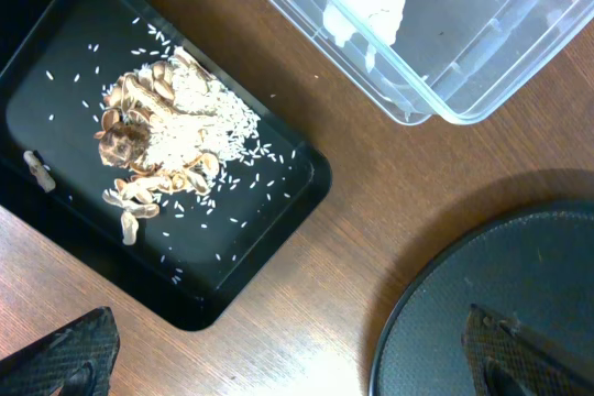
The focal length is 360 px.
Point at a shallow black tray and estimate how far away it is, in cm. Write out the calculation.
Location: (24, 37)
Opposite edges: (54, 240), (191, 45)
Apparent size = √((191 - 54)² + (240 - 45)²) = 238 px
Actual size ≈ 19.1 cm
Distance = focal length × actual size / apparent size = 360 × 19.1 / 238 = 28.9 cm
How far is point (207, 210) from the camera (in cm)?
31.8
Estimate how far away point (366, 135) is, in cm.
31.9
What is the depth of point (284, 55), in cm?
30.1
